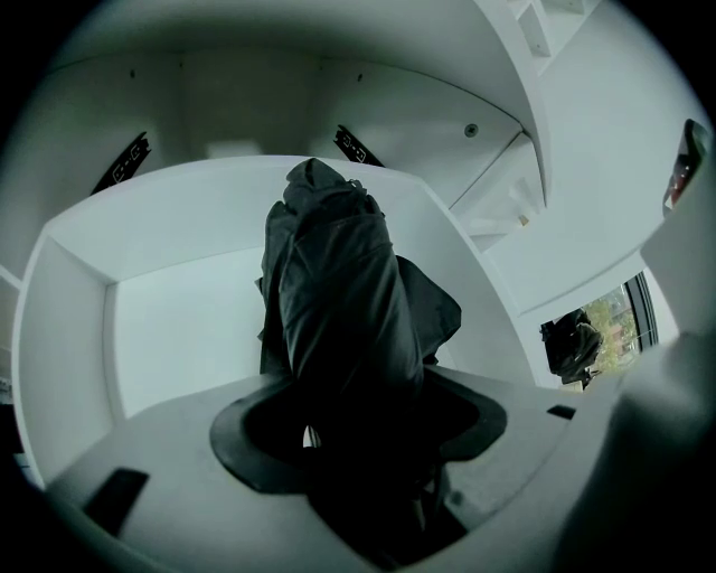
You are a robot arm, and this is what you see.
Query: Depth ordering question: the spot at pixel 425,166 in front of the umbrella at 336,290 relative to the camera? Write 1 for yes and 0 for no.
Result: 0
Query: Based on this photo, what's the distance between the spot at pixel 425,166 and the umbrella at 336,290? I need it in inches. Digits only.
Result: 7.2
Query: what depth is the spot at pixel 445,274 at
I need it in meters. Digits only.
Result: 0.154
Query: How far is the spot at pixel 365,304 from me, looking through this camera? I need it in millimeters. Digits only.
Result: 80
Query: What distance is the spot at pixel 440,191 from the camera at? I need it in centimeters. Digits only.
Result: 16.4
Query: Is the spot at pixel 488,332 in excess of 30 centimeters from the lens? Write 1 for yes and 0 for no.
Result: 0
